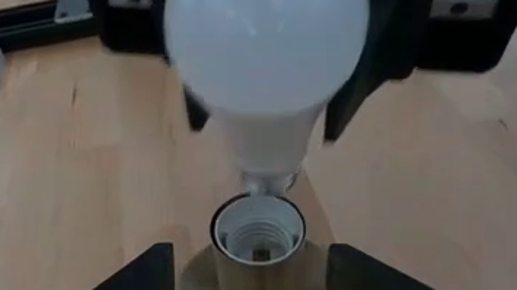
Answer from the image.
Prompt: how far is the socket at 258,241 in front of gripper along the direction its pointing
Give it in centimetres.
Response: 8.5

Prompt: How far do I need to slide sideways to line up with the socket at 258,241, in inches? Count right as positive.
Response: +0.4

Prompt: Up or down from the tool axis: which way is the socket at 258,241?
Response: down

